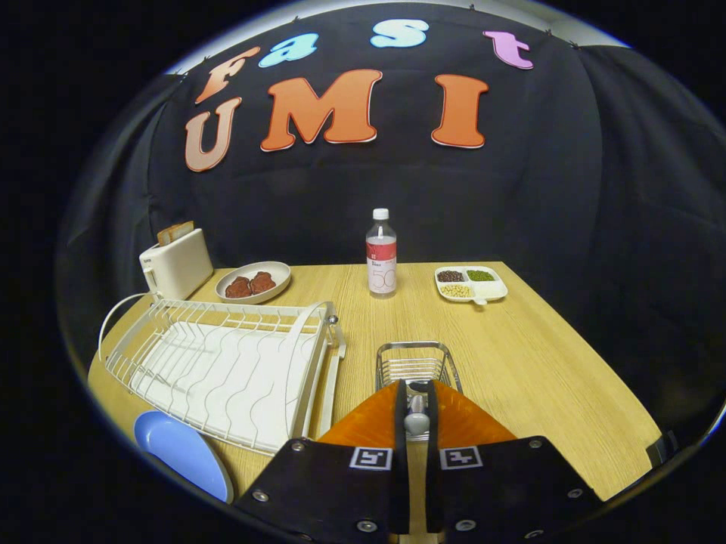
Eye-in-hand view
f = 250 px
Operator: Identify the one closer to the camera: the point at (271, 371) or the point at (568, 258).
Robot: point at (271, 371)
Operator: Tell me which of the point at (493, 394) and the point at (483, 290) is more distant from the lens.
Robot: point at (483, 290)
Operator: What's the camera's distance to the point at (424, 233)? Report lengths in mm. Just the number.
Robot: 670
